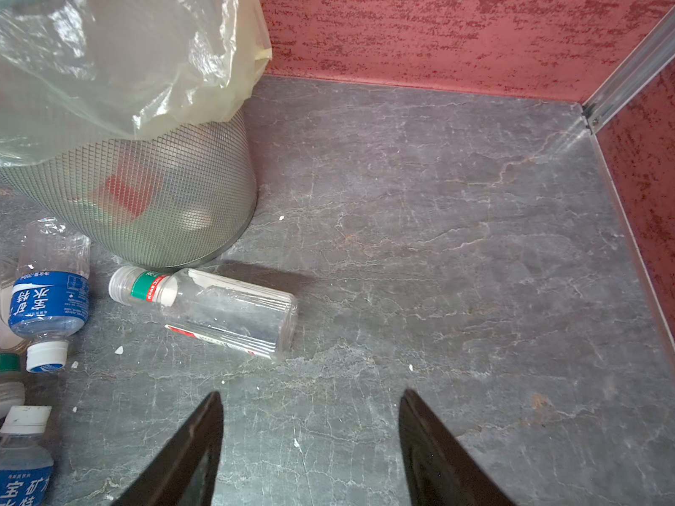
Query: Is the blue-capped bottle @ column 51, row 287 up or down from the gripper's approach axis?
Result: Down.
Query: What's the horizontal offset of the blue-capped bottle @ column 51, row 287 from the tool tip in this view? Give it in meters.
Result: Left: 0.262 meters.
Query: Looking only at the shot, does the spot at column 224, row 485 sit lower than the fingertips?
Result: Yes.
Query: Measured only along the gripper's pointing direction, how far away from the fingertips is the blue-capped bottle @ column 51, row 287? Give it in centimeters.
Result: 18.6 centimeters.
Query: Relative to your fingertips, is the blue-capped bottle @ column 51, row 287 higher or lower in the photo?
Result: Higher.
